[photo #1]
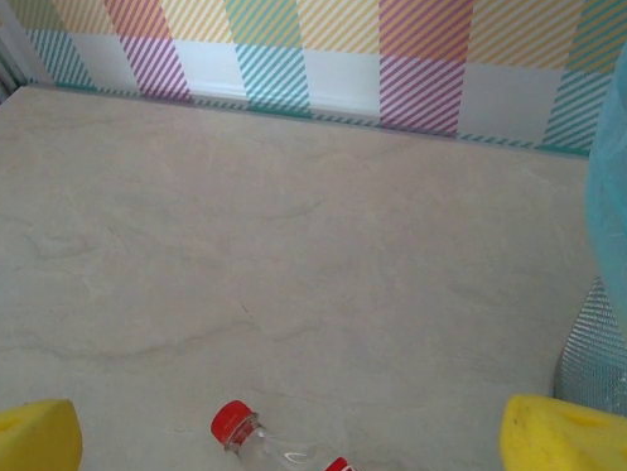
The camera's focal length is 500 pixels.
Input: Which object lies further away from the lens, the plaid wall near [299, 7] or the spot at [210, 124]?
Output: the spot at [210, 124]
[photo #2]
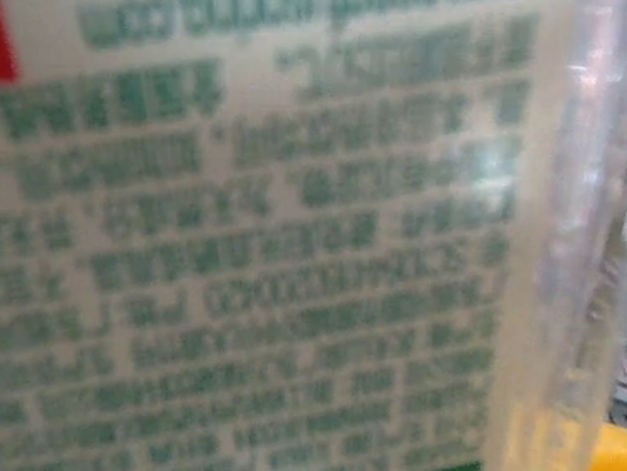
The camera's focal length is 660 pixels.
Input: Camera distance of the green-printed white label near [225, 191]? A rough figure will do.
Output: 5 cm
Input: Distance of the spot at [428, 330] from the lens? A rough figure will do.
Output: 6 cm
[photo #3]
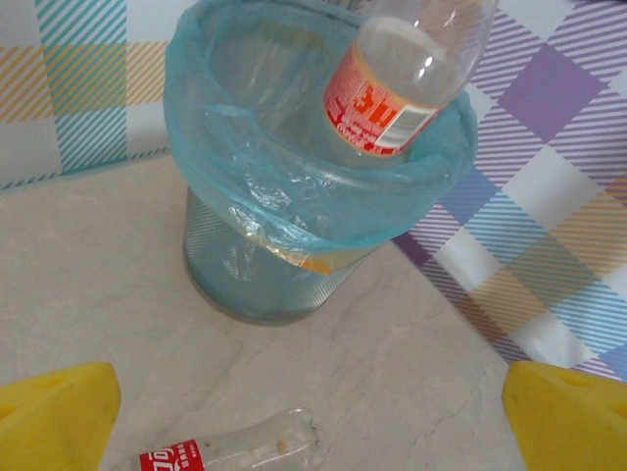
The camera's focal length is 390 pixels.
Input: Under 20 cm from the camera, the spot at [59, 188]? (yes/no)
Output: no
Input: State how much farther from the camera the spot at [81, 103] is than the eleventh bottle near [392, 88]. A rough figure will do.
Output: 28 cm
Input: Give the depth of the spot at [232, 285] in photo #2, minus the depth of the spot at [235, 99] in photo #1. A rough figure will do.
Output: -59 cm
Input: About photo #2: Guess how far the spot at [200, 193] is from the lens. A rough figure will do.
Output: 5 cm
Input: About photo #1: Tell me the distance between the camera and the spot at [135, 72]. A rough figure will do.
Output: 67 cm
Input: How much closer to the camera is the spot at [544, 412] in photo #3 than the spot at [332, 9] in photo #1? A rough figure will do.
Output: 43 cm
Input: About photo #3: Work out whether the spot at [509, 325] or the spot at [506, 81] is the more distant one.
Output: the spot at [509, 325]
